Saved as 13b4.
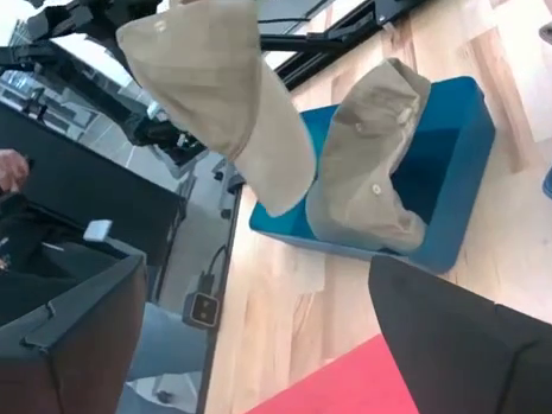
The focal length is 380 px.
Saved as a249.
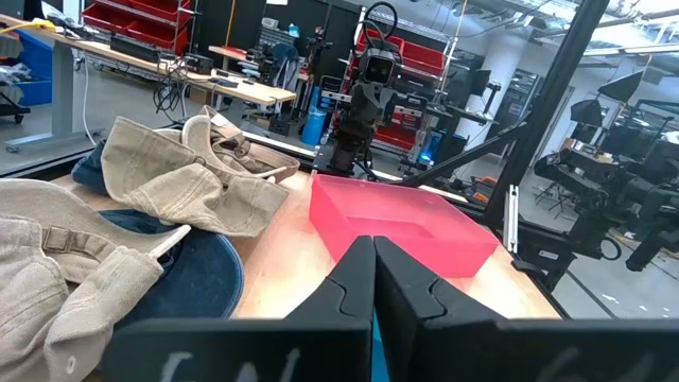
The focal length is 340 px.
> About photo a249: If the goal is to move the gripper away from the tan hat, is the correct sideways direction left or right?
Right.
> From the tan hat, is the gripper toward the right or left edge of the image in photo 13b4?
Left.
